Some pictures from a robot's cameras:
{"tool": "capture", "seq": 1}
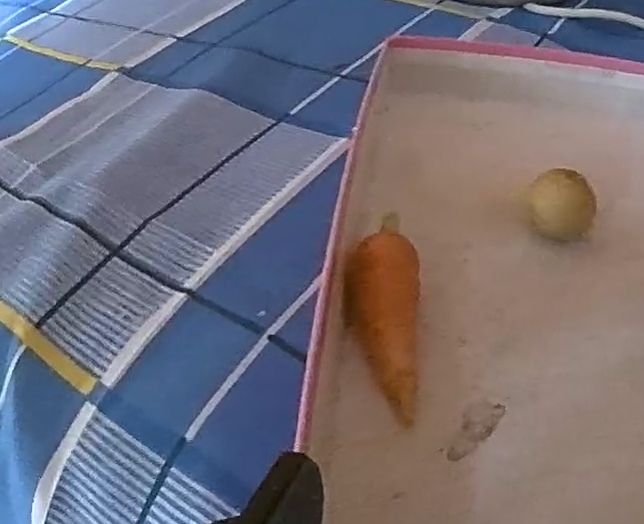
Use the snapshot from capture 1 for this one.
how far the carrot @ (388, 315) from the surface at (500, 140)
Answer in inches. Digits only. 4.9
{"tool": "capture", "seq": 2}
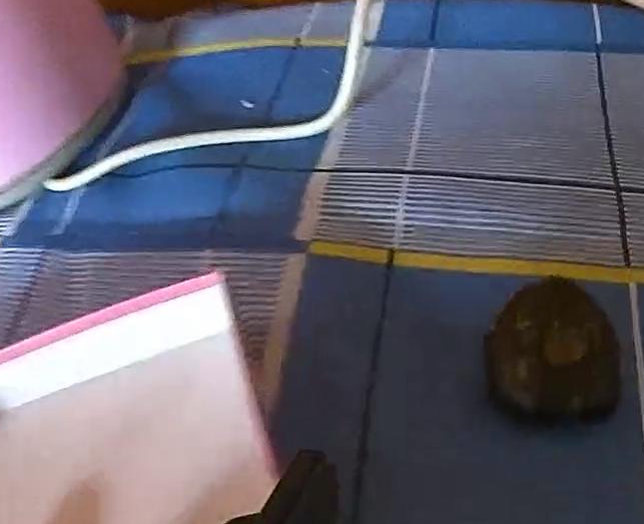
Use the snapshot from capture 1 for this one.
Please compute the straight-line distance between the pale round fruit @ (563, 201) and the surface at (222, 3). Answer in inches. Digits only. 12.3
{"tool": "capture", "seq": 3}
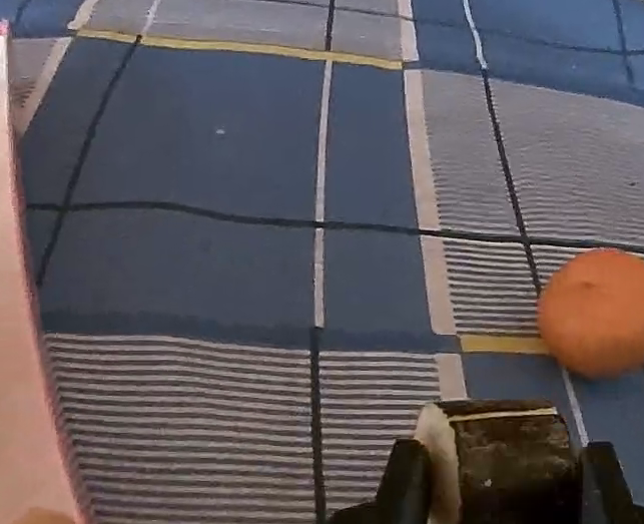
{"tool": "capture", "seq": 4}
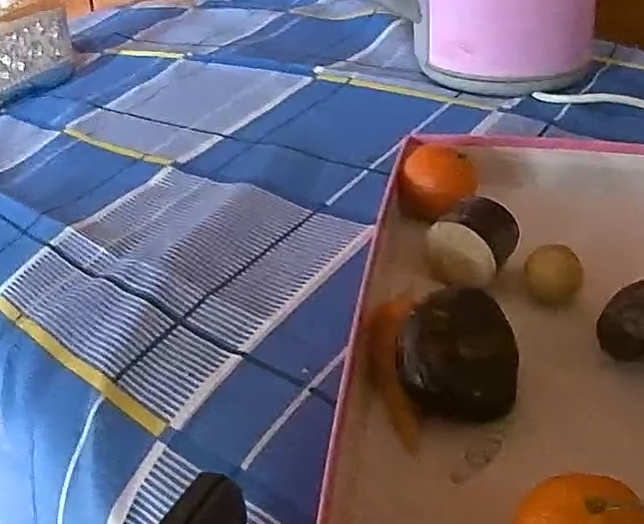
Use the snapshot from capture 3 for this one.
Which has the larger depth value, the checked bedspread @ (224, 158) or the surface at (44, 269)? checked bedspread @ (224, 158)
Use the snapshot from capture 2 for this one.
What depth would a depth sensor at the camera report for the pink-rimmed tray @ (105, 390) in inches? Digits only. 8.9
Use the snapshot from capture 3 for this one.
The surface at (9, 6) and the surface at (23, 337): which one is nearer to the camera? surface at (23, 337)
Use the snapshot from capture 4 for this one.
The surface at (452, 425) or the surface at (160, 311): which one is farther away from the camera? surface at (160, 311)
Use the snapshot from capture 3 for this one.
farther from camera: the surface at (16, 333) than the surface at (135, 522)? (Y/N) Y.
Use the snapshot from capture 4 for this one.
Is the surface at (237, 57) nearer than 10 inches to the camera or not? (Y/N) N.
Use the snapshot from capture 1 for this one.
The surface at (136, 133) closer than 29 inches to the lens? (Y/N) Y.
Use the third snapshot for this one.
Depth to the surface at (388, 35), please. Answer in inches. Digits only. 12.1
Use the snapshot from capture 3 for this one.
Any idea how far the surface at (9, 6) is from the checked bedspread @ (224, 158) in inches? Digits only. 7.6
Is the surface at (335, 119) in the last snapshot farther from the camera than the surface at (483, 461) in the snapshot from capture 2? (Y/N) Y.
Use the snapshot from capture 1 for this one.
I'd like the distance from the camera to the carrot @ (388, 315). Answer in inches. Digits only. 7.2
